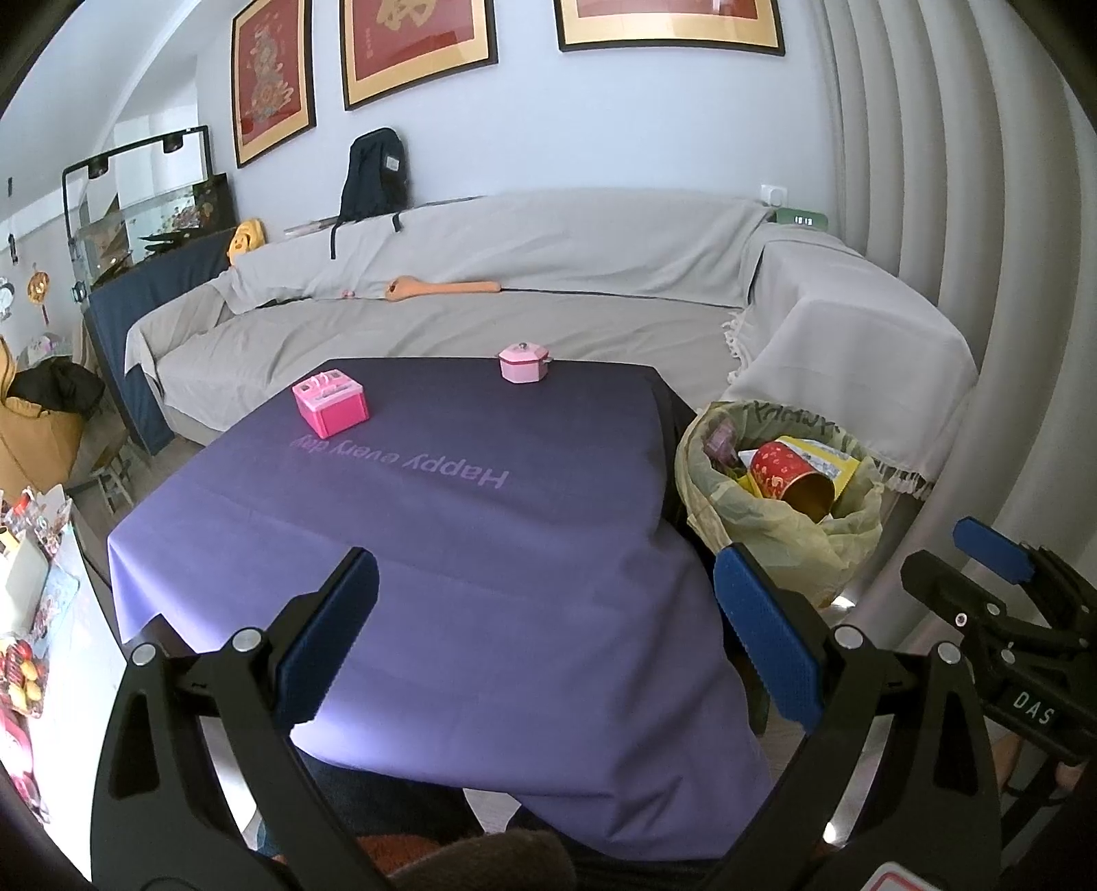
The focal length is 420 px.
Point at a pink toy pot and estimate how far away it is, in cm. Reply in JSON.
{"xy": [523, 363], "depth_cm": 55.1}
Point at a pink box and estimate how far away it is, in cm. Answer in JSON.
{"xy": [329, 400], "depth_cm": 45.7}
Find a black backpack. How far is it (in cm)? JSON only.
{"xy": [375, 190], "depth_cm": 122.7}
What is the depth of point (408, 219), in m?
1.19
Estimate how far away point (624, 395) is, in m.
0.51
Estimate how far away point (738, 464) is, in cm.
43.8
